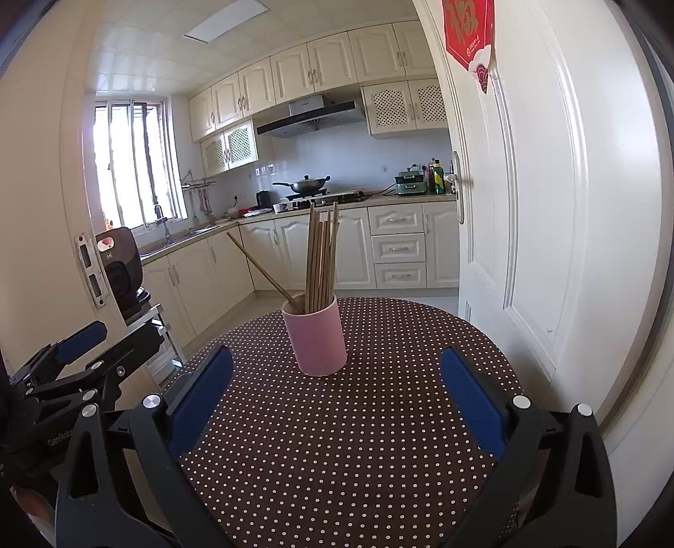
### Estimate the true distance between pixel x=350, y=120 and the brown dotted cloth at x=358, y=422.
approx. 220.5 centimeters

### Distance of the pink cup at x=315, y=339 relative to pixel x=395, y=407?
approx. 13.7 centimeters

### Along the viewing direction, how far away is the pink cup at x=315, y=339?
approx. 33.8 centimeters

